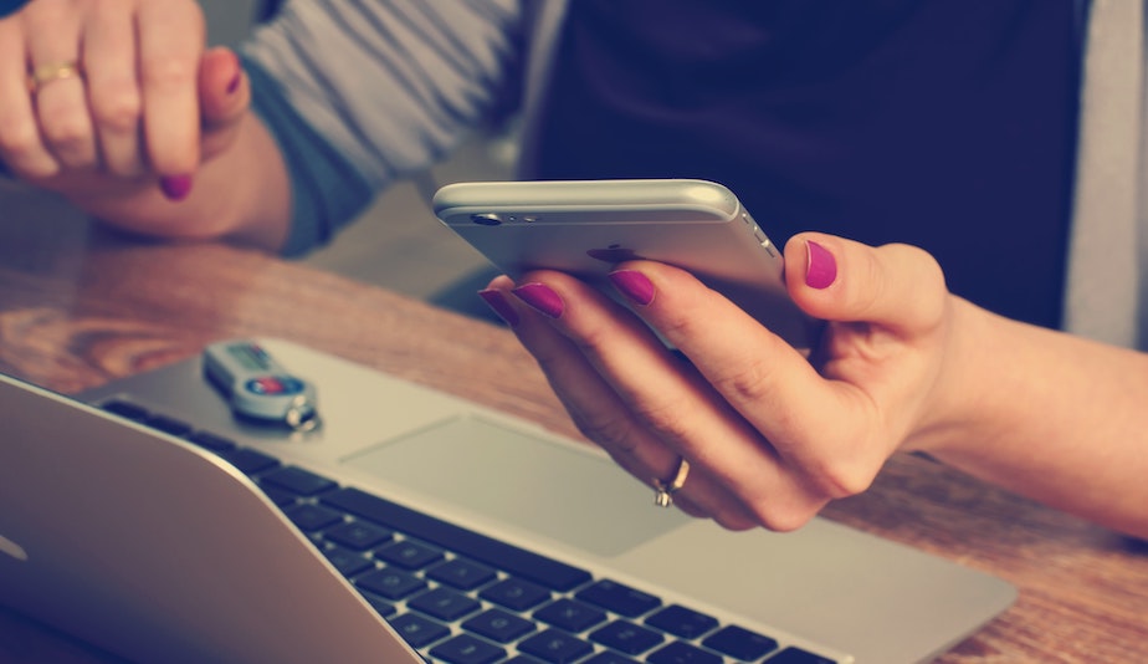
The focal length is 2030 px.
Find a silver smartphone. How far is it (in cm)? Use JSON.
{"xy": [628, 235], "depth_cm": 43.2}
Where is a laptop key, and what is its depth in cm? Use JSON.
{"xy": [461, 540], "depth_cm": 50.5}
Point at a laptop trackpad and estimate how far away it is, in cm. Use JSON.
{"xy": [523, 484], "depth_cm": 55.6}
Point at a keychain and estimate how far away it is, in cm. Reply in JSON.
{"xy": [260, 384], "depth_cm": 57.7}
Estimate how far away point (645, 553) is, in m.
0.518
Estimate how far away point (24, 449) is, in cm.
41.7
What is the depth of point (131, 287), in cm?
70.4
